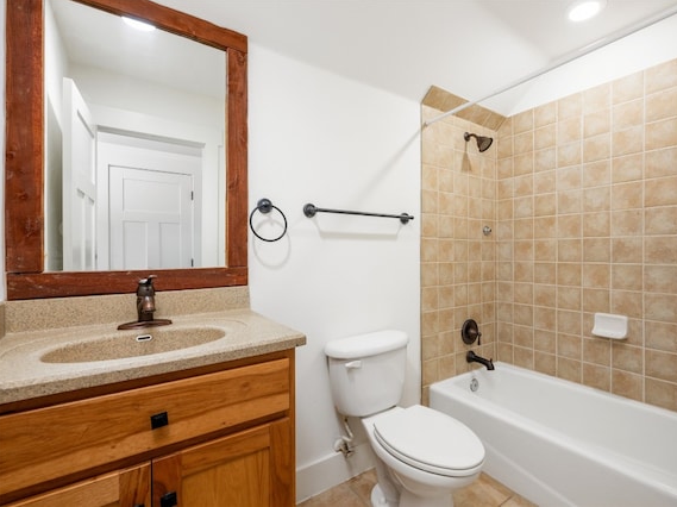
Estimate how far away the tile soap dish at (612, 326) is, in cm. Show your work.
Edge pixels: (592, 326), (628, 326)
Physical span ≈ 20.3 cm
Span in pixels = 628 − 592 = 36 px
Focal length ≈ 330 px
Distance from the camera = focal length × physical span / span in pixels = 330 × 20.3 / 36 = 186.1 cm
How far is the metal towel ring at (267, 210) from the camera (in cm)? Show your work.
Edge pixels: (266, 198), (266, 242)
Physical span ≈ 19.7 cm
Span in pixels = 242 − 198 = 44 px
Distance from the camera = focal length × physical span / span in pixels = 330 × 19.7 / 44 = 147.8 cm
